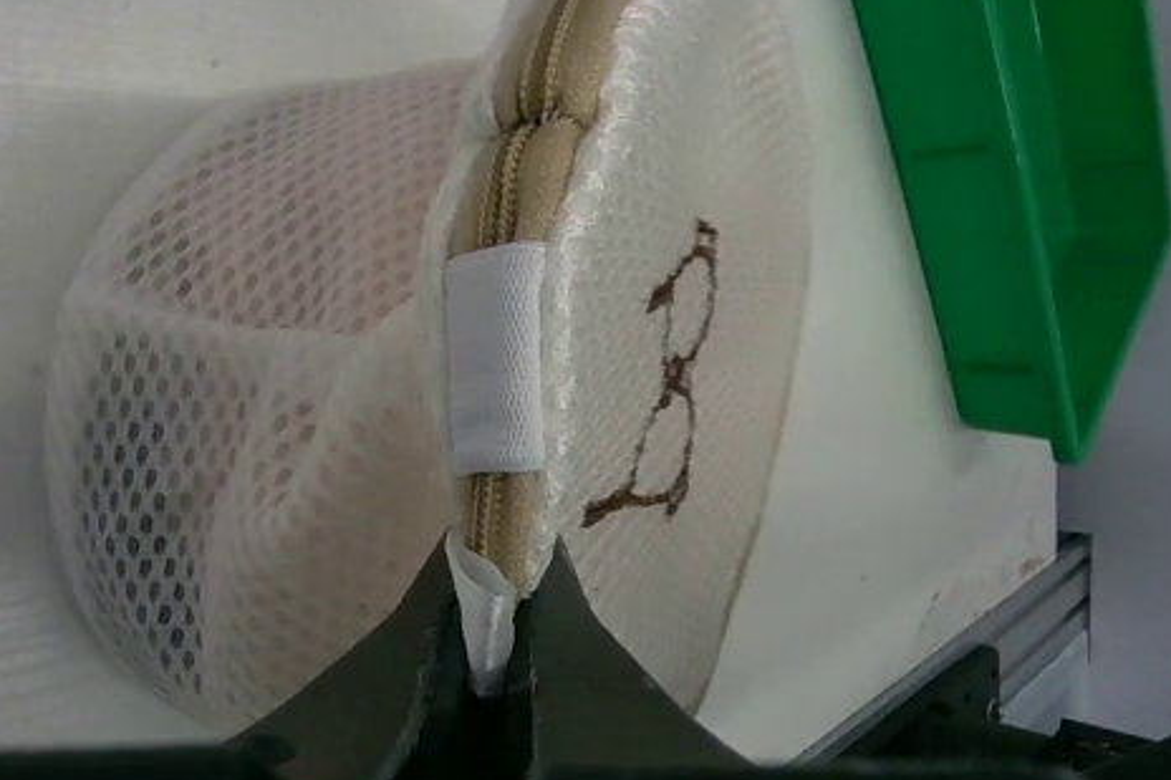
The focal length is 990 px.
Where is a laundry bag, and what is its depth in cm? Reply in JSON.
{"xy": [483, 301], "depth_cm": 11.0}
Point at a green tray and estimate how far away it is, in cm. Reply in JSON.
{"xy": [1066, 157], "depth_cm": 64.8}
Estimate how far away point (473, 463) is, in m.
0.11
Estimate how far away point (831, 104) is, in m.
0.43
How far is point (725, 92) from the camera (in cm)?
16.0
